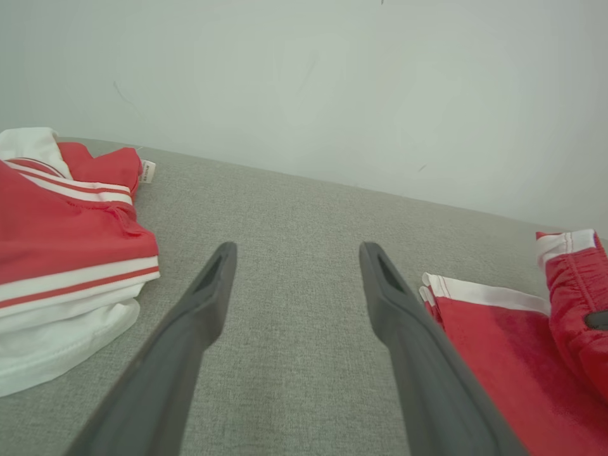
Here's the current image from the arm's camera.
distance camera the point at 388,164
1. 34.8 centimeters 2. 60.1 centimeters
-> 2. 60.1 centimeters
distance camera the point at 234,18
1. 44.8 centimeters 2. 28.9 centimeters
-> 1. 44.8 centimeters
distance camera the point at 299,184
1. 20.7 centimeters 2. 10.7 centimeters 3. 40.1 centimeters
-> 3. 40.1 centimeters
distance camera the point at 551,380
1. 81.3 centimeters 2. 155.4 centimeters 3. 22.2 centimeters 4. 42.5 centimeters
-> 3. 22.2 centimeters
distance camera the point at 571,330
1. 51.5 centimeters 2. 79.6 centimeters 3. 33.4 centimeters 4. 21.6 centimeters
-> 4. 21.6 centimeters
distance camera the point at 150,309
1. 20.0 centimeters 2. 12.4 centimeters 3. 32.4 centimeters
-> 1. 20.0 centimeters
